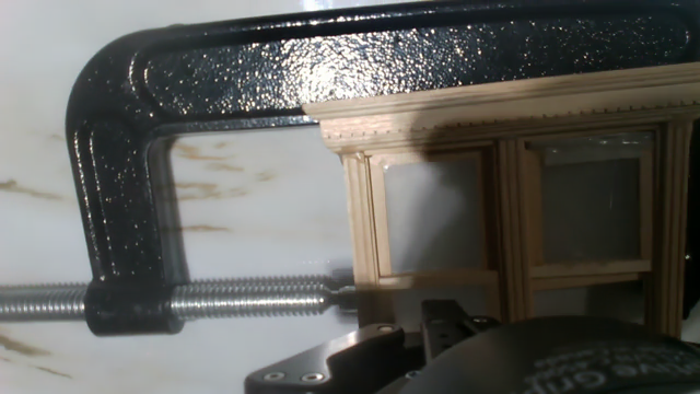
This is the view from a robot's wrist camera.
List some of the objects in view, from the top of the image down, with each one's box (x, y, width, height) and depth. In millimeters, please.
1. wooden miniature window: [523, 130, 132, 158], 208 mm
2. wooden miniature window: [368, 143, 133, 177], 219 mm

